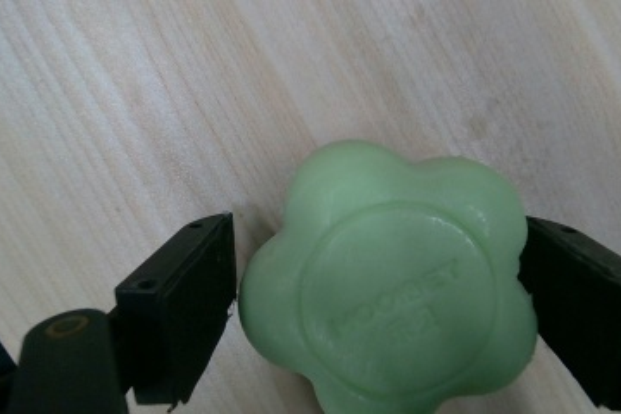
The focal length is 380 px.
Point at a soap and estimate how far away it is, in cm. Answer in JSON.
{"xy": [387, 309], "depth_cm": 7.2}
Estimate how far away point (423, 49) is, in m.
0.101
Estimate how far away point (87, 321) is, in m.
0.060
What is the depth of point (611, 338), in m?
0.064
